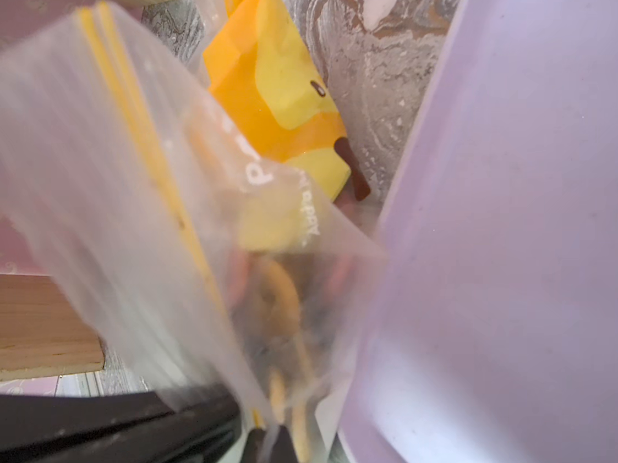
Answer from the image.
For pixel <398, 108> and pixel <439, 365>, how much farther from the camera is the first, in centimetres? Roughly is fine. Answer in JSON.
=> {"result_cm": 3}
What's the camera's distance to pixel <586, 69>, in centimetres? Roughly is fine. Answer in JSON.
=> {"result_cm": 11}
How far is pixel <574, 192> from where the picture was taken, in centimetres? Roughly is fine. Answer in JSON.
=> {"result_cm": 11}
Depth reading at pixel <507, 149>, in centimetres? Roughly is fine. Answer in JSON.
=> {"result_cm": 12}
I'm trying to tell which is farther from the camera, pixel <581, 458> or pixel <444, 357>. Answer in JSON.
=> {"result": "pixel <444, 357>"}
